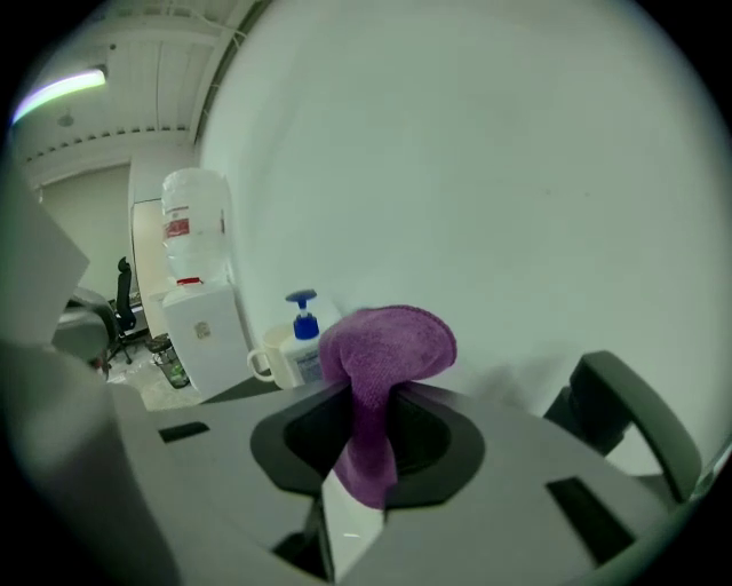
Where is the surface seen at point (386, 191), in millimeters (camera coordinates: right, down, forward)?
(18, -95, 150)

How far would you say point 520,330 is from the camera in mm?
108

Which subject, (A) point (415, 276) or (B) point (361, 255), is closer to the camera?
(A) point (415, 276)

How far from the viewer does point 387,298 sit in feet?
0.60

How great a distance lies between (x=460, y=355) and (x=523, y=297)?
0.249 feet

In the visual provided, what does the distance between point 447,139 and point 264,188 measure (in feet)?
1.16

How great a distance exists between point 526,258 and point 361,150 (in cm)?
18.0

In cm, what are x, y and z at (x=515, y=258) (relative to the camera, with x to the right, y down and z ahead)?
(10.7, -2.4, 10.1)

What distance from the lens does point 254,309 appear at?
0.50m

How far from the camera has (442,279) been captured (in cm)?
14.1

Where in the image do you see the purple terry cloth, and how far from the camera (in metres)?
(388, 342), 0.091 metres

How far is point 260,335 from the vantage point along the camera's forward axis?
53.8 cm

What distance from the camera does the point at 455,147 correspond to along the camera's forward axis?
0.333ft

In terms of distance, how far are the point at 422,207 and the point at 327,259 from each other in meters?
0.14

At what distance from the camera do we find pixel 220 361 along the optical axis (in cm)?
57.3

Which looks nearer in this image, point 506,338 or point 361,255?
point 506,338

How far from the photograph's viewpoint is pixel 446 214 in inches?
4.89

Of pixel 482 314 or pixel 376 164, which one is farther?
pixel 376 164
